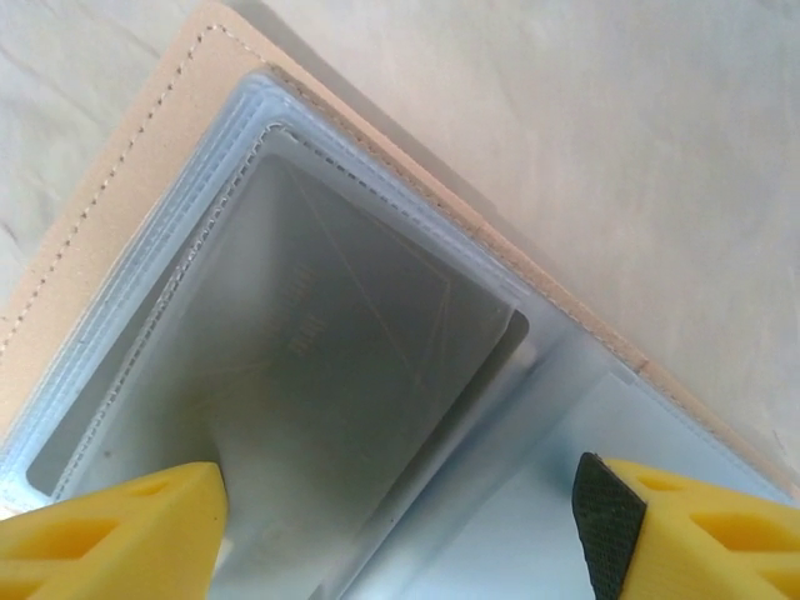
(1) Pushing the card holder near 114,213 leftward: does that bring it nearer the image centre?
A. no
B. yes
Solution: A.
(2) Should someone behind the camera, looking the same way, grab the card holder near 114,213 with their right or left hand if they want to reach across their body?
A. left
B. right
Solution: B.
